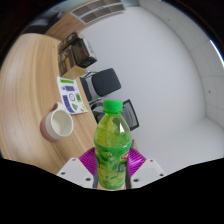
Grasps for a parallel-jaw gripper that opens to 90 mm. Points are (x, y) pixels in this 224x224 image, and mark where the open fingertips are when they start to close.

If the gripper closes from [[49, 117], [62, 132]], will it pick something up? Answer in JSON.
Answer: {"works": false, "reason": "too_narrow"}

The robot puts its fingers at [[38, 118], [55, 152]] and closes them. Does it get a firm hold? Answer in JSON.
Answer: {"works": false, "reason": "slips"}

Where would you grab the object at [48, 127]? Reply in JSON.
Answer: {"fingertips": [[50, 109], [64, 140]]}

